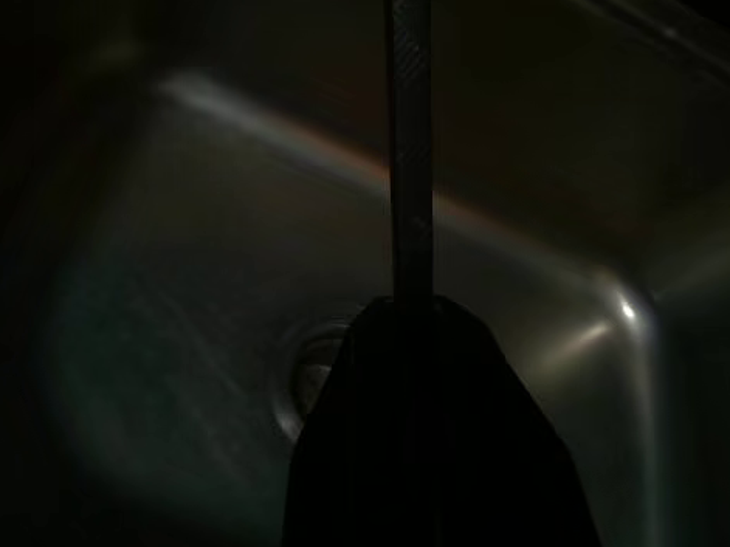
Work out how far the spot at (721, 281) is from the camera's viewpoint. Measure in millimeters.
Roughly 418 mm.
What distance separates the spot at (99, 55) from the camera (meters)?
It's roughly 0.350 m from the lens.
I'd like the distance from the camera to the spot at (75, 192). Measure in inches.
Its depth is about 13.8 in.
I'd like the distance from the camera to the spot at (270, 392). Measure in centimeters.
Roughly 36.4 cm from the viewpoint.
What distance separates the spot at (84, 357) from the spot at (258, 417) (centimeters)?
Around 9.8 cm.
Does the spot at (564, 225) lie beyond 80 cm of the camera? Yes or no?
No
